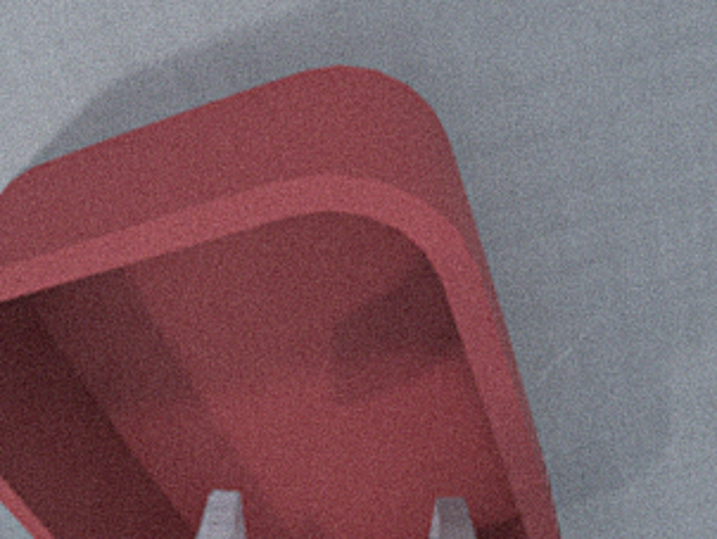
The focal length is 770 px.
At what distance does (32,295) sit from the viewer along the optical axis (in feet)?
0.39

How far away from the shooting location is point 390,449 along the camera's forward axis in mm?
137

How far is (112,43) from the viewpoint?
0.10 meters

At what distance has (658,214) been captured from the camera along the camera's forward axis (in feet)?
0.37

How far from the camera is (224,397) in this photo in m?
0.13

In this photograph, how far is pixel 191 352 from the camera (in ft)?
0.41

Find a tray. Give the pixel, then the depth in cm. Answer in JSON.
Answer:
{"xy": [252, 376], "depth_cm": 12.7}

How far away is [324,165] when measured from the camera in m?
0.07

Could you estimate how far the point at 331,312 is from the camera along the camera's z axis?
119 mm
